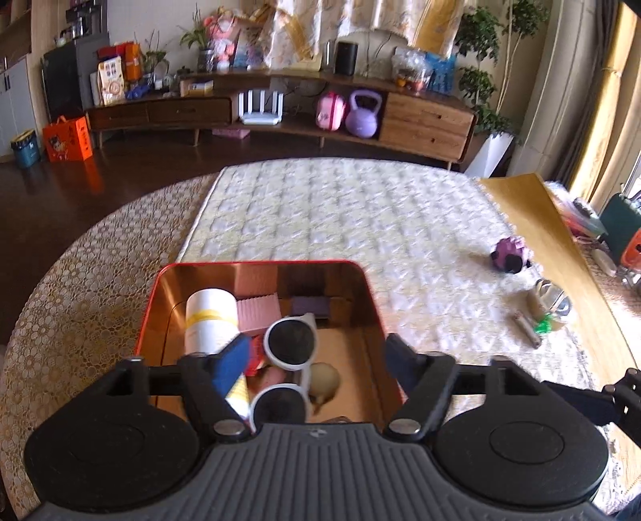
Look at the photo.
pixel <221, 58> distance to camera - 1.5 m
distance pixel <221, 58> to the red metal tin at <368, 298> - 1.9 m
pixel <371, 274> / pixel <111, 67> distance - 2.2 m
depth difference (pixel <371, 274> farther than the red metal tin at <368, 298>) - 0.1 m
